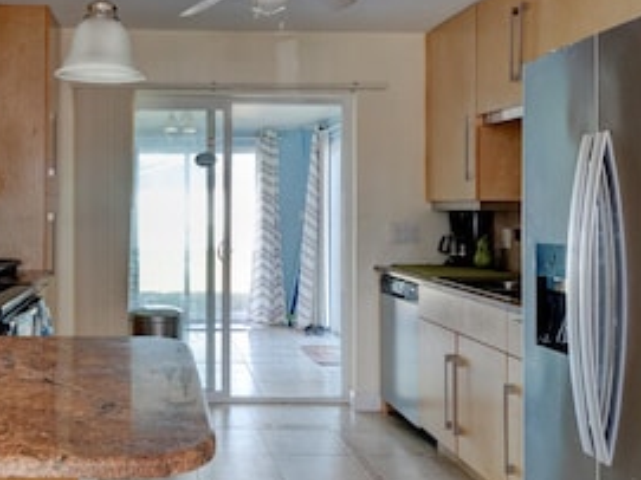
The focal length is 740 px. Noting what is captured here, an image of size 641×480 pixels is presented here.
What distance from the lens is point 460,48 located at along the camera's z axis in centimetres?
428

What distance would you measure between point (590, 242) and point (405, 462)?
2041 mm

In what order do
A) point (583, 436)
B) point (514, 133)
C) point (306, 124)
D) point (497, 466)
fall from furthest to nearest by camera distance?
1. point (306, 124)
2. point (514, 133)
3. point (497, 466)
4. point (583, 436)

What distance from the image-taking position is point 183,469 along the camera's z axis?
0.99 metres

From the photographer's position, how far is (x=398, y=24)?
4493mm

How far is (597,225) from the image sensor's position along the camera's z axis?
212 cm

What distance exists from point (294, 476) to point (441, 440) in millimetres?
786

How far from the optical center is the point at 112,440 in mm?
1028

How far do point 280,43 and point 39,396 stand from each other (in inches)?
143

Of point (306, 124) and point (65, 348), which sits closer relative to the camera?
point (65, 348)

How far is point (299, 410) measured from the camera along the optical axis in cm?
467

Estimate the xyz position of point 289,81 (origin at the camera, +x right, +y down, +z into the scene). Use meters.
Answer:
(-0.21, -0.98, 4.58)

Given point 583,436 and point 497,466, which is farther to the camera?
point 497,466

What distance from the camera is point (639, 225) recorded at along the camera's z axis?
2.03 meters

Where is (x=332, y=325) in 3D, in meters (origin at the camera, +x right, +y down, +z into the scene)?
(0.06, 0.82, 7.40)

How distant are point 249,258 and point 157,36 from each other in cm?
355

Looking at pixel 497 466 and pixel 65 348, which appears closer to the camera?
pixel 65 348

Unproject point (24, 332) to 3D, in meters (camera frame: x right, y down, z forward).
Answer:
(-1.21, 0.38, 2.87)

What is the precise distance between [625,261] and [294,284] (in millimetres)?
5707

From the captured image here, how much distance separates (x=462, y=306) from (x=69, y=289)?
2.23m

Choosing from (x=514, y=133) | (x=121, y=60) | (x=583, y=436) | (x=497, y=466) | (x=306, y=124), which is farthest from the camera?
(x=306, y=124)

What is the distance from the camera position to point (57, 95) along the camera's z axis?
13.4 feet

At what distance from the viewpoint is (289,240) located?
7709 millimetres
